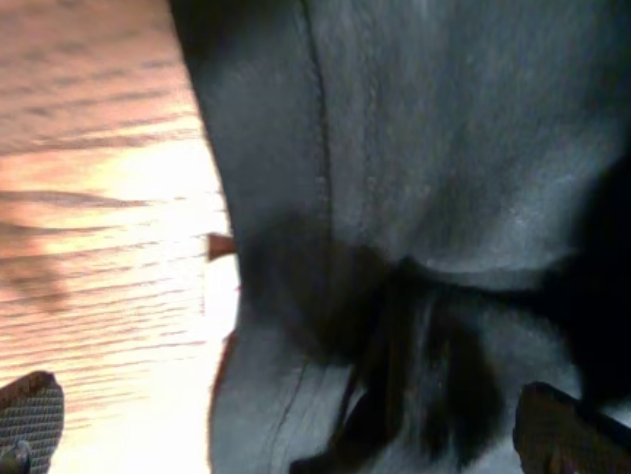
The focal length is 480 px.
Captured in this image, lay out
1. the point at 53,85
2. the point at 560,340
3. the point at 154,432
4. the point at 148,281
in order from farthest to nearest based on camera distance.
the point at 154,432
the point at 560,340
the point at 148,281
the point at 53,85

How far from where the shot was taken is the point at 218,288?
10.6 cm

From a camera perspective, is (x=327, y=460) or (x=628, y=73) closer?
(x=628, y=73)

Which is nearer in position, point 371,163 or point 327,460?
point 371,163

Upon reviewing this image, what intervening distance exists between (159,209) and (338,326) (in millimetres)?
52

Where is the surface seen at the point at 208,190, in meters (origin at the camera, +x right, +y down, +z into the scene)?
(-0.020, -0.009, 0.089)

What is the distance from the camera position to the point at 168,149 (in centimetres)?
8.2

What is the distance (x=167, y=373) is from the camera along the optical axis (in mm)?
124

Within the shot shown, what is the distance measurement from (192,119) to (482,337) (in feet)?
0.28

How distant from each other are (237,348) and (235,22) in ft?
0.26

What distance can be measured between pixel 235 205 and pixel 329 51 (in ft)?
0.11

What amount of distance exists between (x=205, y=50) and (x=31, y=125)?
31mm

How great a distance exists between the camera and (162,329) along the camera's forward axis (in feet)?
0.37

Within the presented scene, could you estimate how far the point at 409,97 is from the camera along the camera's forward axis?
82mm

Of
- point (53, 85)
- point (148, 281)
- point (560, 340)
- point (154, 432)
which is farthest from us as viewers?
point (154, 432)

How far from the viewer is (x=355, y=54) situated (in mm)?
76

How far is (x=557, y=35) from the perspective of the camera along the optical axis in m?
0.08

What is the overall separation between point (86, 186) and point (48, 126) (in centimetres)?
1.2

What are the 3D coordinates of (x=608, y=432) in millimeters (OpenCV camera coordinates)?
(44, 29, 73)

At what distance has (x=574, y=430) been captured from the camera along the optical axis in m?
0.08

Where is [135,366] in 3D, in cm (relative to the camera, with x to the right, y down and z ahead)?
(-4.6, 3.3, 12.0)

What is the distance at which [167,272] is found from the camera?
100mm

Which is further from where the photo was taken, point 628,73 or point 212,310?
point 212,310
